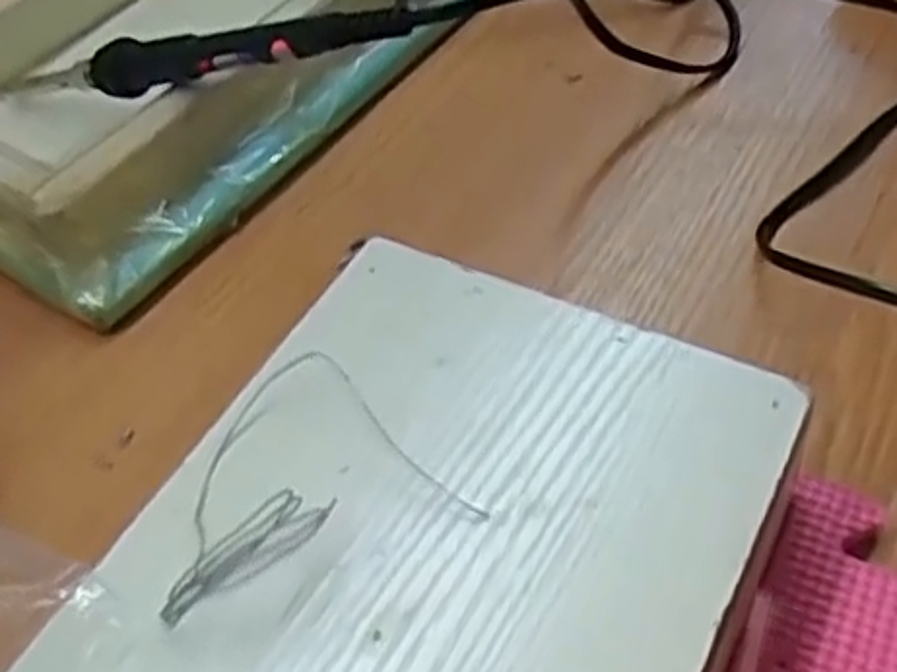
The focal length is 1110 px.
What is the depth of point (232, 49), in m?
0.410
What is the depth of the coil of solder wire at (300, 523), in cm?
27.5
